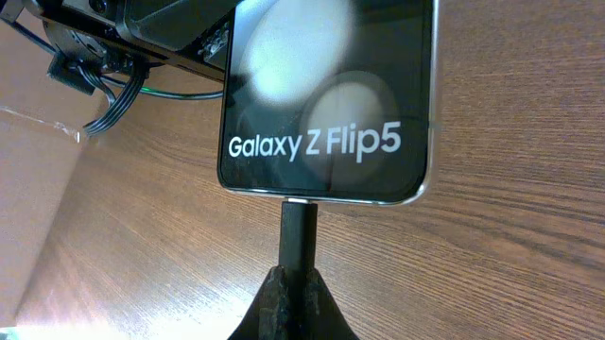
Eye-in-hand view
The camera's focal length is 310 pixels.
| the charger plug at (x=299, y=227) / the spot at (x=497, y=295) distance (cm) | 13.7 |
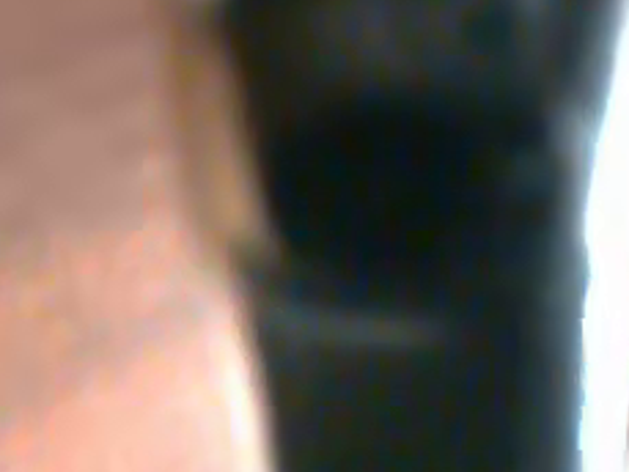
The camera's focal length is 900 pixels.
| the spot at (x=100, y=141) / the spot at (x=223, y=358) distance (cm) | 8.4 |
